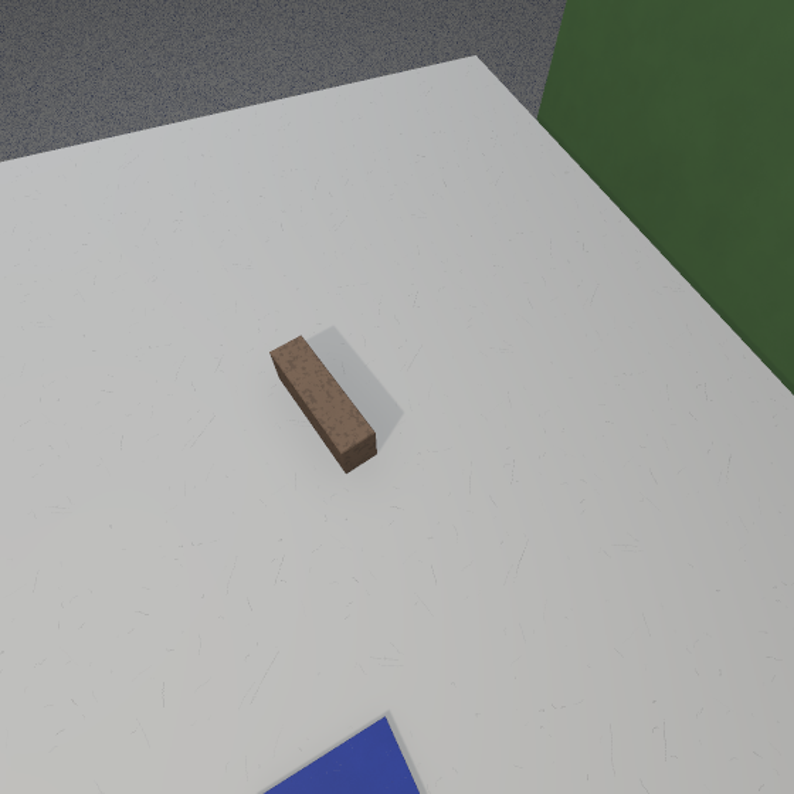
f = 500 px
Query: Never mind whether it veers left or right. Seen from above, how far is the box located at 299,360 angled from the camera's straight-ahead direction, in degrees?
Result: 36
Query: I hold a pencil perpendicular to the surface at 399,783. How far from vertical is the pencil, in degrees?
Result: 0
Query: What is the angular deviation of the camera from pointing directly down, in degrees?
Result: 30
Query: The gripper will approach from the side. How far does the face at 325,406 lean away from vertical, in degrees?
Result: 90
